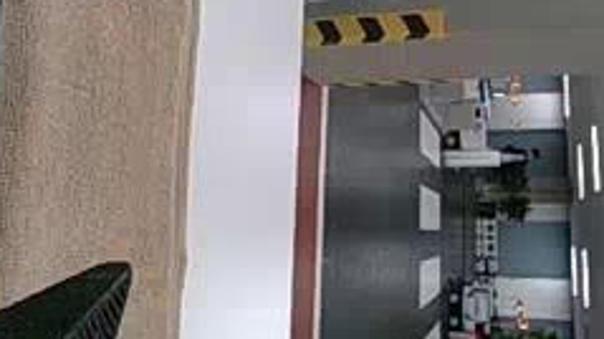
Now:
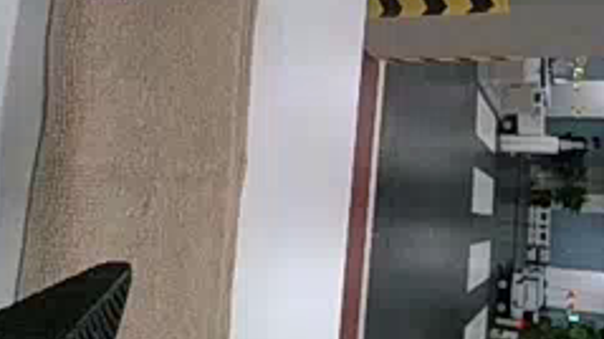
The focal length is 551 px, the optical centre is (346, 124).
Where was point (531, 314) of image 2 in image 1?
[483, 326]
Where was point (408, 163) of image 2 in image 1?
[355, 183]
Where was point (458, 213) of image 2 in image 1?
[407, 230]
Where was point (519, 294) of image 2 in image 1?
[470, 307]
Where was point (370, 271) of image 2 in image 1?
[321, 297]
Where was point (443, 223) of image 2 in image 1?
[392, 241]
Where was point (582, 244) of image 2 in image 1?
[527, 252]
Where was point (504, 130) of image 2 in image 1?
[447, 146]
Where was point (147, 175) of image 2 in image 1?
[85, 262]
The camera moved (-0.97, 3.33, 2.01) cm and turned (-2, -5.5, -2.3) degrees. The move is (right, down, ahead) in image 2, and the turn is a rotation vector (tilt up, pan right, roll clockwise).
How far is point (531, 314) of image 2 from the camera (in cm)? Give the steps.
Match in image 1: (483, 326)
Lens distortion: small
Without the rotation = (483, 326) rotated by (2, 5.5, 2.3) degrees = (531, 316)
Parallax in y = 316 − 314 = 2 px, too small to triangulate
Depth ≈ 869.8 cm
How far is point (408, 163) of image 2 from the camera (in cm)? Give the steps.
Match in image 1: (355, 183)
Lens distortion: small
Without the rotation = (355, 183) rotated by (2, 5.5, 2.3) degrees = (406, 165)
Parallax in x = 406 − 408 = -2 px, too small to triangulate
Depth ≈ 393.1 cm
